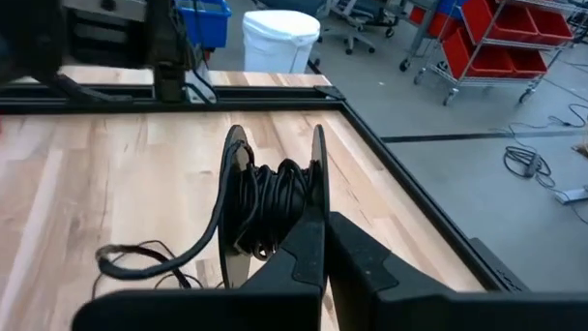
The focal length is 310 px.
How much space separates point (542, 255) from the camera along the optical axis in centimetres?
159.5

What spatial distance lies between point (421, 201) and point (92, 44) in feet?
1.605

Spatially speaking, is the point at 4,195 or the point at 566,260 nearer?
the point at 4,195

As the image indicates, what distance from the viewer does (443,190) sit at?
1851 millimetres

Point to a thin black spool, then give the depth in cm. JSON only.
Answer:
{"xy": [275, 202], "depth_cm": 12.4}

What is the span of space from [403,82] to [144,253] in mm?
3048

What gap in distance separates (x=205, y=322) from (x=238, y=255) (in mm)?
94

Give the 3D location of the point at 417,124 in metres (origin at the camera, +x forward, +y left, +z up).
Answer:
(2.417, -0.954, 0.317)

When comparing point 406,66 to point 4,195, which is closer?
point 4,195

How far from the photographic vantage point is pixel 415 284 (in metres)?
0.059

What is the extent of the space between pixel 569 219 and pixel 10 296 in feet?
8.229

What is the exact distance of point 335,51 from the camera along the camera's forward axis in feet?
10.798

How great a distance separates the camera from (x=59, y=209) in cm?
38.1

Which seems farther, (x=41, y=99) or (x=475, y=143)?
(x=475, y=143)

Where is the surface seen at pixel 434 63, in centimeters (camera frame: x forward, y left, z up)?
(319.5, -144.2, 104.4)

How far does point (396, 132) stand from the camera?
226.0 cm

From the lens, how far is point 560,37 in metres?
2.796

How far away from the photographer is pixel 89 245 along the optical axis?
35.3cm
